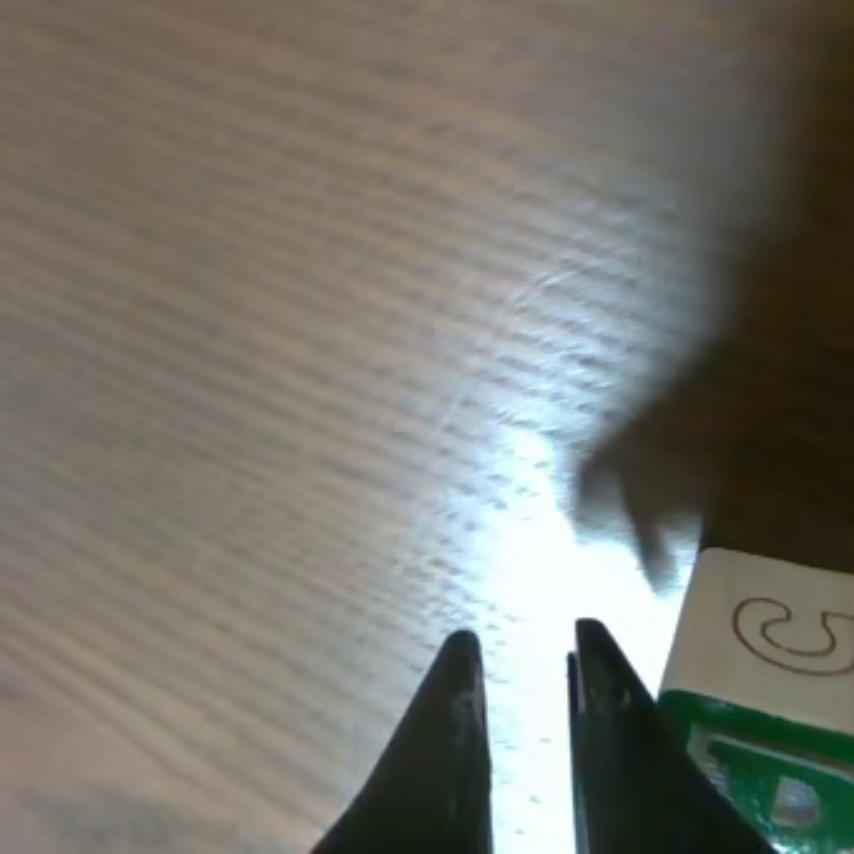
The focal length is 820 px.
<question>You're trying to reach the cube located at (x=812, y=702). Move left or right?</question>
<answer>right</answer>
